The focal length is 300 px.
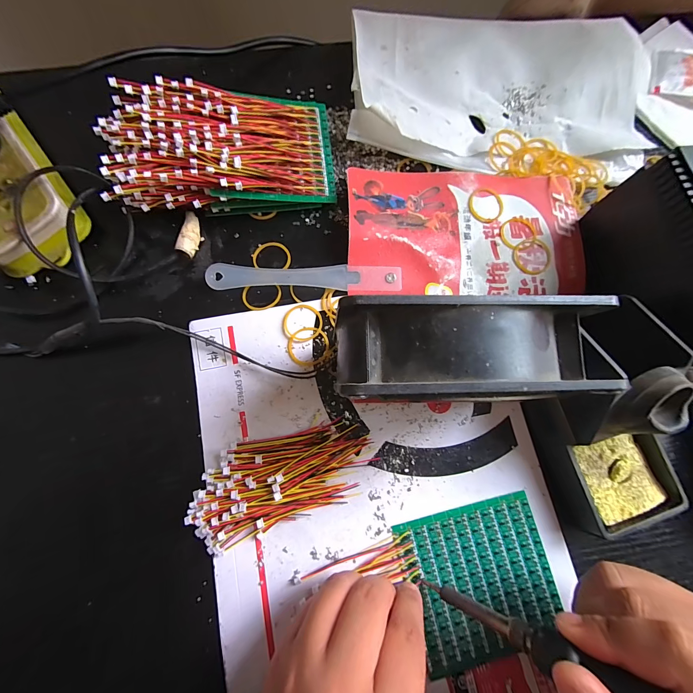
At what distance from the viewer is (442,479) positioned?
22.6cm

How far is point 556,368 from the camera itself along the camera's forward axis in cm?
13.9

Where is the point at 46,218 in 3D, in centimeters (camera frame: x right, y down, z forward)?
(-21.4, -9.1, 21.8)

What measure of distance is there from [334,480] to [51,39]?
92.5 cm

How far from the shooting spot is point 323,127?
0.880 feet

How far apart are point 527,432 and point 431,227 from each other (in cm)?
18.1

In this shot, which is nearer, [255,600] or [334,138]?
[255,600]

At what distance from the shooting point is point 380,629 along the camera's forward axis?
0.158 meters

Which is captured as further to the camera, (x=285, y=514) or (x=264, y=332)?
(x=264, y=332)

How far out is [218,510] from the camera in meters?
0.205

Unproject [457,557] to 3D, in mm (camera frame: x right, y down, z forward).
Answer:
(78, 148, 214)

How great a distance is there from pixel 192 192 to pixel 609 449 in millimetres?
365

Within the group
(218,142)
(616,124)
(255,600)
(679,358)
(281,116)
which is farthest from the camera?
(616,124)

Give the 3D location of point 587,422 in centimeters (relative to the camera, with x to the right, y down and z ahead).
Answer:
(15.6, 4.9, 19.7)

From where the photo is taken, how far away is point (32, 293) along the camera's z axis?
242mm

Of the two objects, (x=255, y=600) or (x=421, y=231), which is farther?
(x=421, y=231)

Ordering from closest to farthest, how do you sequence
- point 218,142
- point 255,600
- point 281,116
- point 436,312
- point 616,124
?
point 436,312, point 255,600, point 218,142, point 281,116, point 616,124

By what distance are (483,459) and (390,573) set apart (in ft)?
0.340

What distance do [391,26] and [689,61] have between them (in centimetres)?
28.9

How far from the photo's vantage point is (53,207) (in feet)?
0.719

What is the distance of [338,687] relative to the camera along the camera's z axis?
0.446ft

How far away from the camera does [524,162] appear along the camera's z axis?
27.8 cm

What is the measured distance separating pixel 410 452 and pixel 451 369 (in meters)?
0.129
